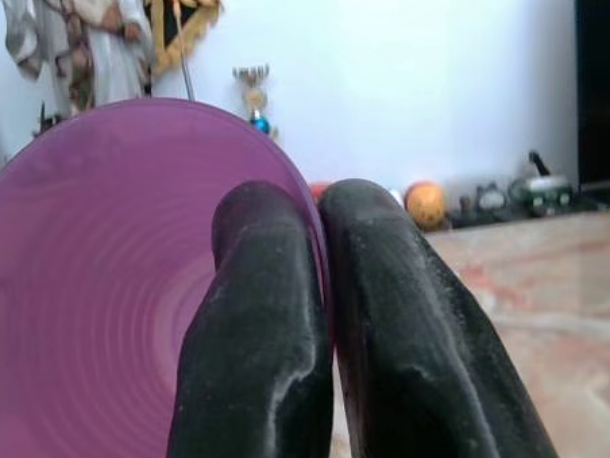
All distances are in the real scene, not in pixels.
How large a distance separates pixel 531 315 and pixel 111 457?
1.745 ft

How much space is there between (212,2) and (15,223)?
1.530 m

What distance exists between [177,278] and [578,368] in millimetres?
424

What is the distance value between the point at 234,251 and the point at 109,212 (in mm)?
58

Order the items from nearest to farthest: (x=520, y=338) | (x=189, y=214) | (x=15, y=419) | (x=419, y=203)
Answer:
(x=15, y=419) < (x=189, y=214) < (x=520, y=338) < (x=419, y=203)

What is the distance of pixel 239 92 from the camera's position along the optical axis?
1.555 m

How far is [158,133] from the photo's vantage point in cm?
10.5

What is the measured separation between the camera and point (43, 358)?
109 mm

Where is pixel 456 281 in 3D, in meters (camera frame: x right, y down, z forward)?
(0.020, 0.007, 0.073)

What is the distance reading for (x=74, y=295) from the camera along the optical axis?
119 millimetres

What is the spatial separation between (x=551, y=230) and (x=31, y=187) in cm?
84.2

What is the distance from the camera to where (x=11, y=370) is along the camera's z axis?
3.92 inches

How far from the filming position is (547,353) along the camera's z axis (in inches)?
19.35

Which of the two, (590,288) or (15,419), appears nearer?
(15,419)

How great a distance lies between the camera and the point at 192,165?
0.382 ft

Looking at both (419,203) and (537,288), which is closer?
(537,288)

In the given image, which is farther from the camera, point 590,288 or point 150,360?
point 590,288

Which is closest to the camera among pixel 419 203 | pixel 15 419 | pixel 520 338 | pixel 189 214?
pixel 15 419

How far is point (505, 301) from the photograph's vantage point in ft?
1.988

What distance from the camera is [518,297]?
61.3 cm

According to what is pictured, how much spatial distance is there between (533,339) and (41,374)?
0.495 metres

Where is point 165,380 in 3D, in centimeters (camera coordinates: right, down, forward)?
(-3.6, 3.9, 13.6)

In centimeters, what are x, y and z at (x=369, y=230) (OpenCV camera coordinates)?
(0.9, 0.0, 7.6)
